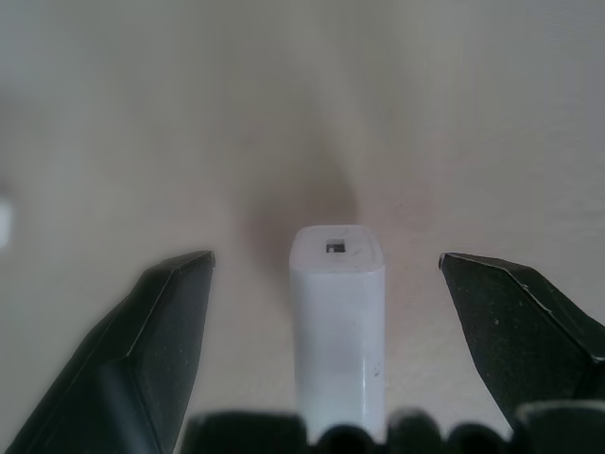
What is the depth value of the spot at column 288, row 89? 118 mm
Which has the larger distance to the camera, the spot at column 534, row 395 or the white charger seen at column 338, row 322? the white charger seen at column 338, row 322
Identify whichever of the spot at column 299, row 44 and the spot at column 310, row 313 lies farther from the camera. the spot at column 299, row 44
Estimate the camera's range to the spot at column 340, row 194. 122 mm
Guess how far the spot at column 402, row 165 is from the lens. 118 mm
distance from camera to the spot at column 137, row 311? 66 mm
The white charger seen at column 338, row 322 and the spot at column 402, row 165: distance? 56 mm
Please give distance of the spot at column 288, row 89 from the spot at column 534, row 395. 101 mm
